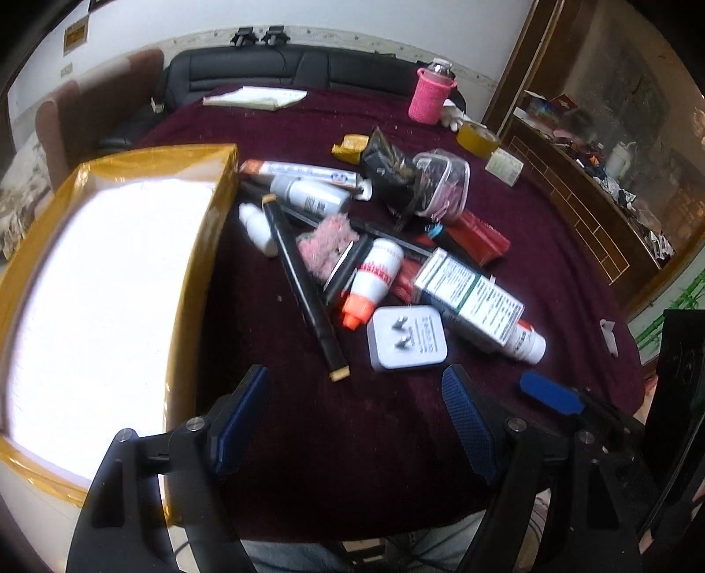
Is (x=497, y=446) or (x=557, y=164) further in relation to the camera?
(x=557, y=164)

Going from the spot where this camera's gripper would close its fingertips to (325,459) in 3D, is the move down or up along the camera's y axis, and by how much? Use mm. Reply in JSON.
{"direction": "down", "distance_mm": 70}

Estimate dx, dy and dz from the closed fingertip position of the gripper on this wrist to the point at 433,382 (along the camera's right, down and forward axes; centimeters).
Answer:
(6.4, 3.3, 6.9)

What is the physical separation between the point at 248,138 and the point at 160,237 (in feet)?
0.855

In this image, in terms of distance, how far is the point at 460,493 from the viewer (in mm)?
151

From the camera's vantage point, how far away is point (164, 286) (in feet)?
0.595

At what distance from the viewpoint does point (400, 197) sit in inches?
10.03

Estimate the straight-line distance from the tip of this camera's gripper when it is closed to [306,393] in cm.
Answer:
6.4

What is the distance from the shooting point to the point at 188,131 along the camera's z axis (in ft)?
1.156

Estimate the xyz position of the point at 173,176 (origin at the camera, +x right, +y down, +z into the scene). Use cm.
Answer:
(-20.9, -14.1, 23.8)

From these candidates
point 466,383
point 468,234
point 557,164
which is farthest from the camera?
point 557,164

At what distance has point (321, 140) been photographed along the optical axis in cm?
39.9

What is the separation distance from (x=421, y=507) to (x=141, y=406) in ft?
0.669

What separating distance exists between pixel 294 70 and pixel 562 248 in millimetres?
1455

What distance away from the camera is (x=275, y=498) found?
13.0 centimetres

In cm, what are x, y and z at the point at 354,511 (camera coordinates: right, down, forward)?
(0.1, 13.9, 13.5)

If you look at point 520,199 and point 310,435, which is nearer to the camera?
point 310,435

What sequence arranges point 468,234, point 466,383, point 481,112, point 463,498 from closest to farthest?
point 466,383 → point 463,498 → point 468,234 → point 481,112

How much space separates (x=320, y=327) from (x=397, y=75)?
1659mm

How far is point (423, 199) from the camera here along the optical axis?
248 mm

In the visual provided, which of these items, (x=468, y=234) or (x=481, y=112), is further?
(x=481, y=112)

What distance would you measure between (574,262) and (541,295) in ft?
0.636

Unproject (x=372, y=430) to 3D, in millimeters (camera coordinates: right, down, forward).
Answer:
(13, 92, 170)

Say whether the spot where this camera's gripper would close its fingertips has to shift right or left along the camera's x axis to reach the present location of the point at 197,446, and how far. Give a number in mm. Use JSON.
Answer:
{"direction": "left", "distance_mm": 45}

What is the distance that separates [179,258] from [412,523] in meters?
0.280

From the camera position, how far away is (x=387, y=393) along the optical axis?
7.42 inches

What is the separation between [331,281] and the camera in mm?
207
